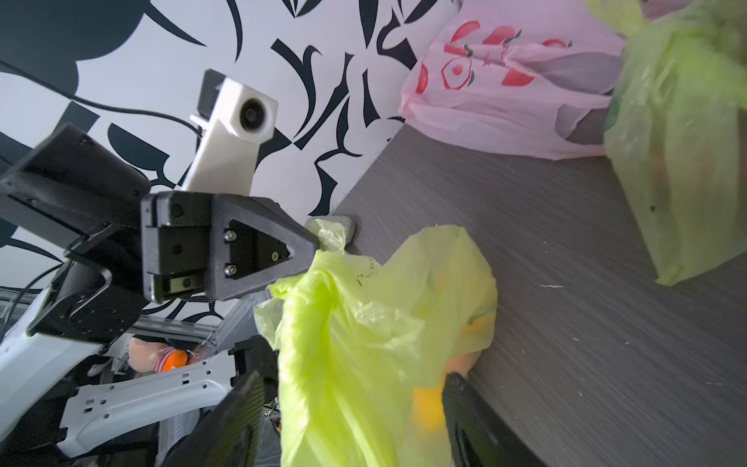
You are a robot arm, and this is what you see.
How much lateral travel brings the tool tip in line with the green bag near [665, 47] (cm)?
24.1 right
Along the tool's pointing axis, how far past the tip is the green bag near [665, 47] (cm)? Digits only.
18.7
As viewed from the wrist camera, by how much is the green bag near [665, 47] above or below the gripper's line (cm)?
12.0 up
